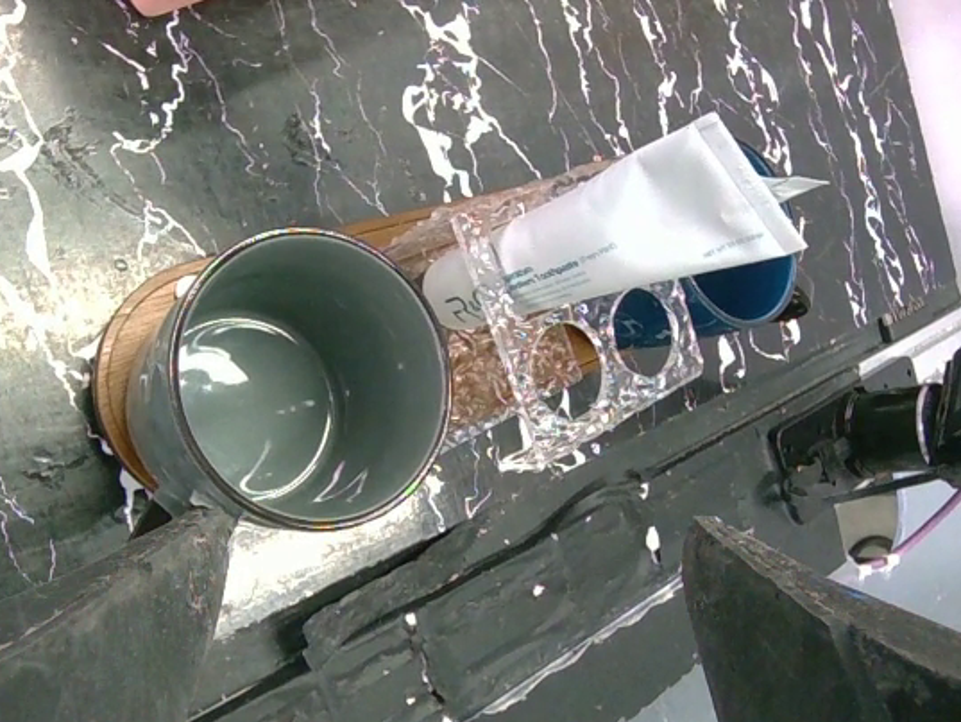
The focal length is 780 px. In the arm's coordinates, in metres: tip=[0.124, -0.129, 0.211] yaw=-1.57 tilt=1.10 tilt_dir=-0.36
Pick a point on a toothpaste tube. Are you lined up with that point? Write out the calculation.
Toothpaste tube: pixel (623, 215)
Going straight down, the gripper lands at: (286, 526)
Gap right in the picture ~ 0.083 m
Gap up in the picture ~ 0.094 m
Picture right, in the arm's axes = (cos(yaw), sin(yaw)) = (cos(-1.57), sin(-1.57)) = (0.001, -1.000)
Picture up, in the arm's axes = (-sin(yaw), cos(yaw)) = (1.000, 0.001)
Move = gap right * picture right + gap up * picture up = 0.083 * (0.001, -1.000) + 0.094 * (1.000, 0.001) = (0.094, -0.083) m
Target = tip + move = (0.124, -0.129) + (0.094, -0.083) = (0.218, -0.212) m
Length of the move = sqrt(0.094**2 + (-0.083)**2) = 0.125 m
Lined up (within 0.02 m)? 0.125 >= 0.02, so no
